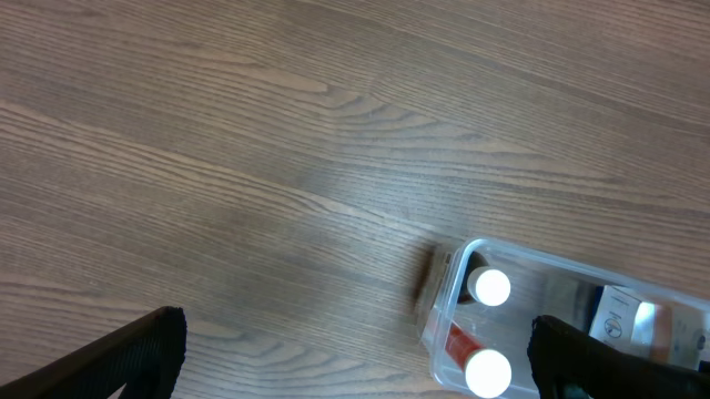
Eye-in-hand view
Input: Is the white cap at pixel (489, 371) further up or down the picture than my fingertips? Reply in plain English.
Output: The white cap at pixel (489, 371) is further down in the picture.
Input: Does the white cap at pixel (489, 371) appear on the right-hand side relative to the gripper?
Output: yes
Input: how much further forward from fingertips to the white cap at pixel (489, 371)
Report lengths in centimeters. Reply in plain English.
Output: For the fingertips to be even with the white cap at pixel (489, 371), the arm must advance 11.0 centimeters.
